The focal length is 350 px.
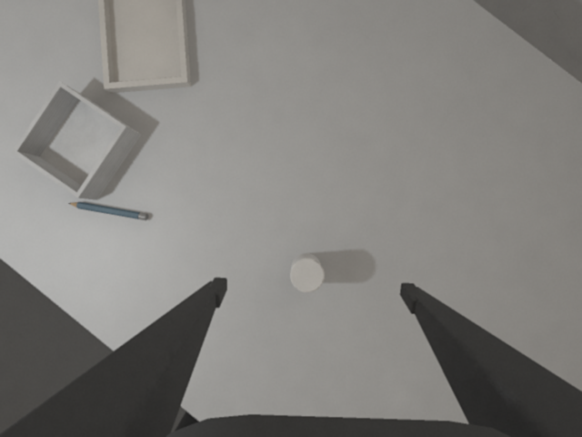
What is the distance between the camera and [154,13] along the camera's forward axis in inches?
16.25

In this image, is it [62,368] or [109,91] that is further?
[62,368]

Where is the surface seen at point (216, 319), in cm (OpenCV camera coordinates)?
(-8.8, 11.9, 41.1)

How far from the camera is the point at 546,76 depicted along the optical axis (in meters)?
0.405

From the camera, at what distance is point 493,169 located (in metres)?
0.405

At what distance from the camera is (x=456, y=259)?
40.5cm

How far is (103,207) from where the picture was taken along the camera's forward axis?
40.8cm

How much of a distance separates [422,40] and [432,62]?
2.8 cm

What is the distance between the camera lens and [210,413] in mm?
410

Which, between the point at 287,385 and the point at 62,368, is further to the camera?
the point at 62,368

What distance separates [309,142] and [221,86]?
0.125m

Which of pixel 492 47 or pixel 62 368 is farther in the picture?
pixel 62 368

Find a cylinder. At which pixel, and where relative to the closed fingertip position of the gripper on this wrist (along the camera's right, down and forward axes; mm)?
(306, 273), offset (5, 23, 184)

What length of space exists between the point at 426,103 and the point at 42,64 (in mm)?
464

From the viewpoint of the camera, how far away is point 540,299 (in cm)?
40.2

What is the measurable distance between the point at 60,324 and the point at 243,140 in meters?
1.161

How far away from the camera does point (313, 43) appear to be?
411 mm

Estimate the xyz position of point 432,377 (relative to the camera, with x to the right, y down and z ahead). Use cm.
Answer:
(16.5, 18.6, 40.5)

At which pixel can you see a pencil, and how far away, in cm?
(110, 210), 40.7 cm
